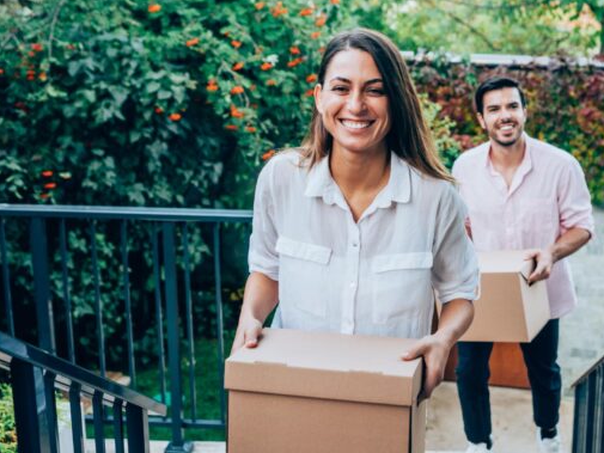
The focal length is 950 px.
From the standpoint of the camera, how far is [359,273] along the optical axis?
2.20 m

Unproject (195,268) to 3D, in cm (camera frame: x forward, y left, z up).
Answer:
(720, 79, -31)

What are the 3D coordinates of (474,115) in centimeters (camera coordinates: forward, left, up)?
(737, -134, 87)

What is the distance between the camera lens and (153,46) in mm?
6015

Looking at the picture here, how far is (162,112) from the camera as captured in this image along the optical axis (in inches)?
236

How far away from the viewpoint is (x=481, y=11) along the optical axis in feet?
37.6

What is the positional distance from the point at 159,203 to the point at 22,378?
4.54 metres

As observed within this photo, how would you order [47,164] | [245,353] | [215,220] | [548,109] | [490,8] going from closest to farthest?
[245,353], [215,220], [47,164], [548,109], [490,8]

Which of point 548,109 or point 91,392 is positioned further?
point 548,109

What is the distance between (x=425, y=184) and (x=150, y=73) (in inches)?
153

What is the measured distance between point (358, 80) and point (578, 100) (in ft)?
18.1

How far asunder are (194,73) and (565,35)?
6.43 m

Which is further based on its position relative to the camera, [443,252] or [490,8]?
[490,8]

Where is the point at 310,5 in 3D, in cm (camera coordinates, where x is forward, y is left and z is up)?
(653, -6, 151)

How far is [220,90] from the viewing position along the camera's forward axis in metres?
5.97

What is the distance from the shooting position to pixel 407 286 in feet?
7.18

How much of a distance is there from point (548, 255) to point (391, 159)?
1.37 metres

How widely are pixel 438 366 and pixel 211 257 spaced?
522 cm

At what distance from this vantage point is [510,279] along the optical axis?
3156mm

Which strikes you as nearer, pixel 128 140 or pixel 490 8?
pixel 128 140

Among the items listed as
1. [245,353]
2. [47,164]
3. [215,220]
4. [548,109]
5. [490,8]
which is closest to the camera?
[245,353]

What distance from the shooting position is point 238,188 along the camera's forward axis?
686 centimetres

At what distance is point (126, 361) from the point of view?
257 inches
